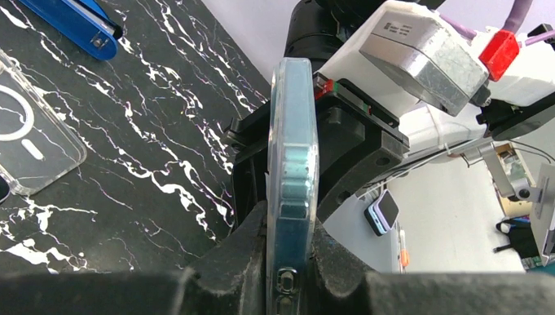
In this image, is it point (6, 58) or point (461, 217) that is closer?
point (6, 58)

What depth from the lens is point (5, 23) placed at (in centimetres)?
35.7

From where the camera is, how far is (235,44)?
0.70 m

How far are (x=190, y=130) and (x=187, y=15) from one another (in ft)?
0.76

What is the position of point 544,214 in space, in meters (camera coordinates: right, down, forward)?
(0.558, 0.118, 0.705)

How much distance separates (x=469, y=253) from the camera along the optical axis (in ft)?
7.63

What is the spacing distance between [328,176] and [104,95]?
0.32m

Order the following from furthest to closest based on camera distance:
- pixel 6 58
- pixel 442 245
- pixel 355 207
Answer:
pixel 442 245 → pixel 355 207 → pixel 6 58

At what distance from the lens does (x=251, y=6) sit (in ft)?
2.27

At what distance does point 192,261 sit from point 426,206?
2.57 meters

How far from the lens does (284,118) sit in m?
0.09

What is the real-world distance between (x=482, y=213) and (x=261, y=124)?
108.00 inches

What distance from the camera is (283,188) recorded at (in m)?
0.08

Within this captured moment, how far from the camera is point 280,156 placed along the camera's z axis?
8.3 centimetres

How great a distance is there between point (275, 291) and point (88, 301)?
6.7 cm

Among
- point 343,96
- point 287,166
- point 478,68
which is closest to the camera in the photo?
point 287,166

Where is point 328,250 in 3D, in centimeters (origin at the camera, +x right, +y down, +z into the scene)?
(1.3, 2.4, 9.0)

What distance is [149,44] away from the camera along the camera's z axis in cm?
51.0

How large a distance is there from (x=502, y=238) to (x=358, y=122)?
2.68 metres

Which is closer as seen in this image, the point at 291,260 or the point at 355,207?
the point at 291,260

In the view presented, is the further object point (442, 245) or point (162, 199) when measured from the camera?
point (442, 245)

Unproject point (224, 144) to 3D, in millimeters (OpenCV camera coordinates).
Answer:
(-81, -20, 548)

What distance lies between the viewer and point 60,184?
33.7 centimetres
